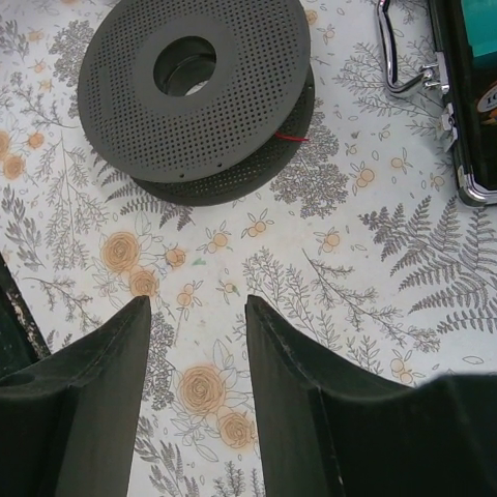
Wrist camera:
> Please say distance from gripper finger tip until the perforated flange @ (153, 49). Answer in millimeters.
271
